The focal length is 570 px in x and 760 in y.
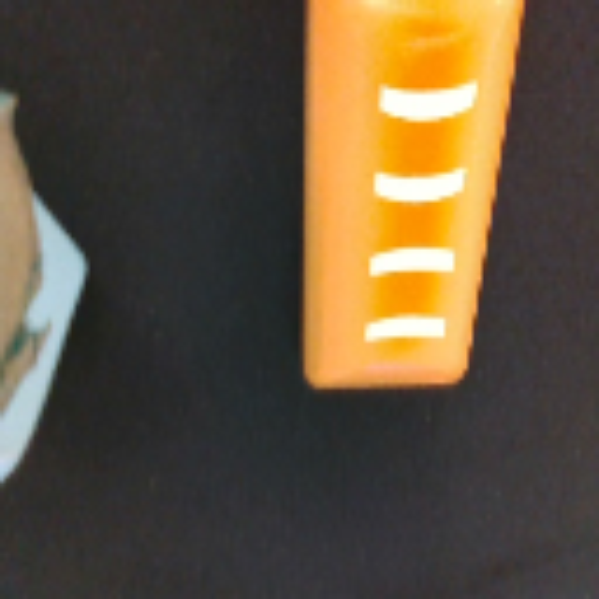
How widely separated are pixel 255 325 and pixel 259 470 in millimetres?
44

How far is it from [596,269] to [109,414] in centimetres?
15.0

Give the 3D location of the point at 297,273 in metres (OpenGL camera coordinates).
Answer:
(0.000, 0.007, -0.163)

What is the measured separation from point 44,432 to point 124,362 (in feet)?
0.117

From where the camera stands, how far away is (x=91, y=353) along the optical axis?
0.575 ft

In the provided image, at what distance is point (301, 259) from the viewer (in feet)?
0.528

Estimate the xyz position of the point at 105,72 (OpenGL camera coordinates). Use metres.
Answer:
(-0.048, 0.043, -0.143)

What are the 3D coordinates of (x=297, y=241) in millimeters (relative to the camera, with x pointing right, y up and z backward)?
(0, 13, -159)

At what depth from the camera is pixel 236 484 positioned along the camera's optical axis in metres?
0.196

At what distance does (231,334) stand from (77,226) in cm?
4.9

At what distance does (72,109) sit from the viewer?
0.482 feet

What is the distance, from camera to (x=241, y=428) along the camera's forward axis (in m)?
0.187

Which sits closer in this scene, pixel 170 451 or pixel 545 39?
pixel 545 39

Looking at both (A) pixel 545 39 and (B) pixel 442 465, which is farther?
(B) pixel 442 465

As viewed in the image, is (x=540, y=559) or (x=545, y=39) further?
(x=540, y=559)

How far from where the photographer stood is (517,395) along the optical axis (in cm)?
17.9

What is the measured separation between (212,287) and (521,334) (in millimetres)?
92

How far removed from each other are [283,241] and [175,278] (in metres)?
0.033

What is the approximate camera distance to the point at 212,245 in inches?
6.33

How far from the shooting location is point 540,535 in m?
0.202

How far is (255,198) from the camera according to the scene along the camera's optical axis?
0.508 feet
